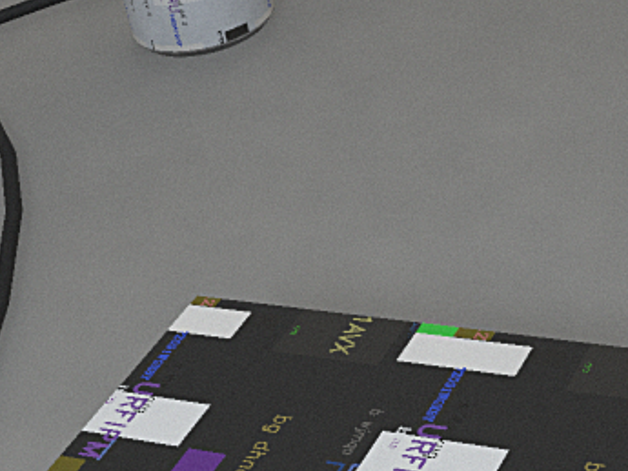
From the viewpoint of this photo, the spot at pixel (x=437, y=310) is 0.619 m away.
The distance separating the spot at pixel (x=437, y=310) and the spot at pixel (x=4, y=188) is roughly 0.211 m.
From the lens, the spot at pixel (x=437, y=348) is about 0.493 m away.
Between the spot at pixel (x=437, y=348) and the spot at pixel (x=505, y=384), the distance is 0.027 m.
